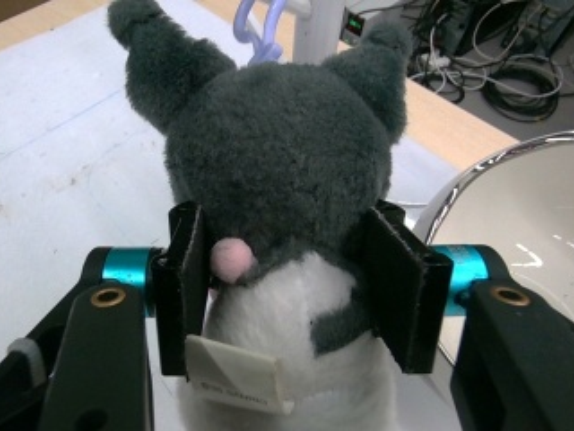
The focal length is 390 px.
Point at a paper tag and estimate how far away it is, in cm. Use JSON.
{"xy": [235, 374], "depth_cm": 7.0}
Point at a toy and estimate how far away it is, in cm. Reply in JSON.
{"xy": [282, 131], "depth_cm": 7.5}
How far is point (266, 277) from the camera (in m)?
0.078
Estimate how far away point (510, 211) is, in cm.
18.5
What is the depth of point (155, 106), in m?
0.091
